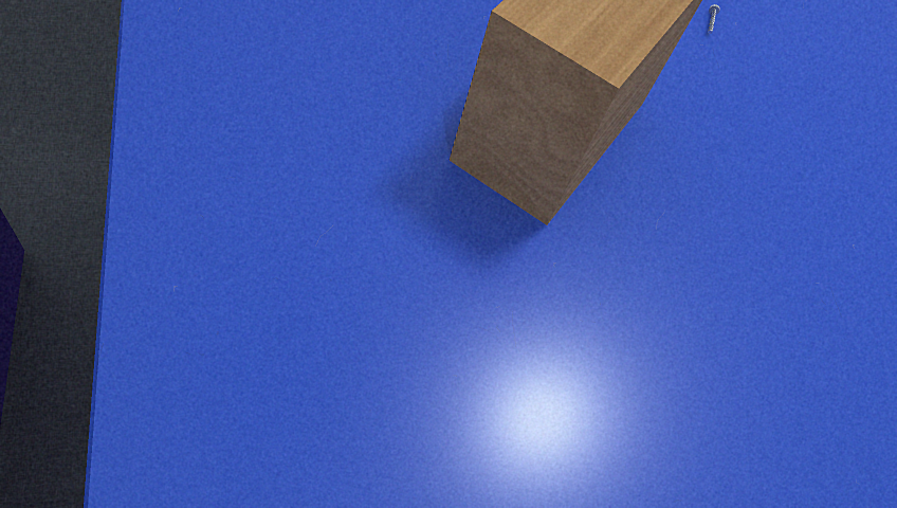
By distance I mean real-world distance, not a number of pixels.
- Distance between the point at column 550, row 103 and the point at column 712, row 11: 24.0 cm
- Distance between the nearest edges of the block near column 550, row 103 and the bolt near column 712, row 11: 9.0 cm
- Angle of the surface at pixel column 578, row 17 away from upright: 90°
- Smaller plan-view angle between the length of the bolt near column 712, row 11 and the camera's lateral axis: 71°
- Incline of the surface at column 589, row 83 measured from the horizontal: 90°
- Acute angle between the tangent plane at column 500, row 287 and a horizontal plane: 0°
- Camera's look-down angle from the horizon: 56°
